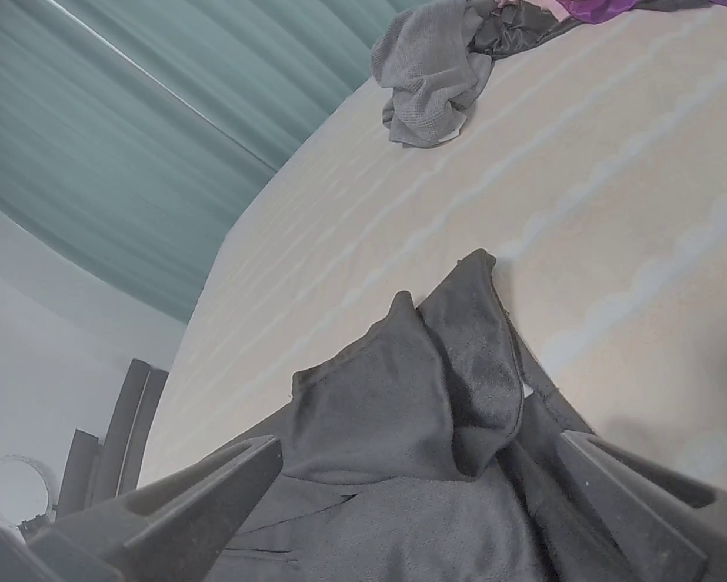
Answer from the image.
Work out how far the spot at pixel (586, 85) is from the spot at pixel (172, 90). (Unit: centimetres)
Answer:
The distance is about 185.5 centimetres.
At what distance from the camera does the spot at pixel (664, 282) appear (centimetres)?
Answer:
It's 9.7 centimetres away.
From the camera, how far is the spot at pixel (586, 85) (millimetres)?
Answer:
I'd estimate 188 millimetres.
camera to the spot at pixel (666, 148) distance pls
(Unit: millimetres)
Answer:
115 millimetres, roughly.
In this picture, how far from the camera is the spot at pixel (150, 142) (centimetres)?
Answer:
Depth: 149.7 centimetres.
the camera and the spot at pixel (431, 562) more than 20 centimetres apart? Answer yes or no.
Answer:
no
